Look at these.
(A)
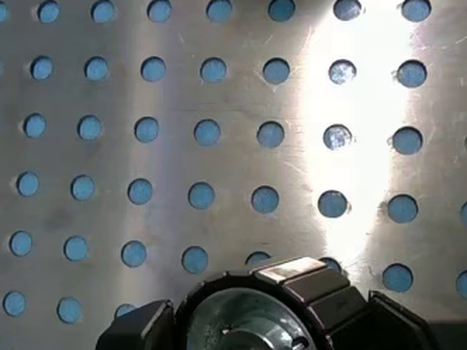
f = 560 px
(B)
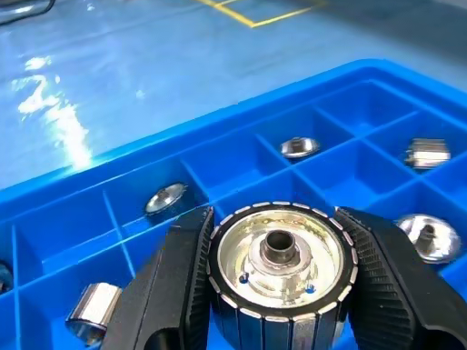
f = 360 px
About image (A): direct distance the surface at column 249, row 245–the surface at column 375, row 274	3.0 centimeters
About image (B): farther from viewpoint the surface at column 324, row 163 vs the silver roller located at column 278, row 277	The surface at column 324, row 163
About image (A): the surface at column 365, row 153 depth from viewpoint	13.0 centimeters
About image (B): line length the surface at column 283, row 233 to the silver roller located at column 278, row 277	1.0 centimeters
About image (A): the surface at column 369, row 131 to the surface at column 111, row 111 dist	6.5 centimeters
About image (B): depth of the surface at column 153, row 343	5.8 centimeters
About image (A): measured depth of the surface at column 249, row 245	13.1 centimeters
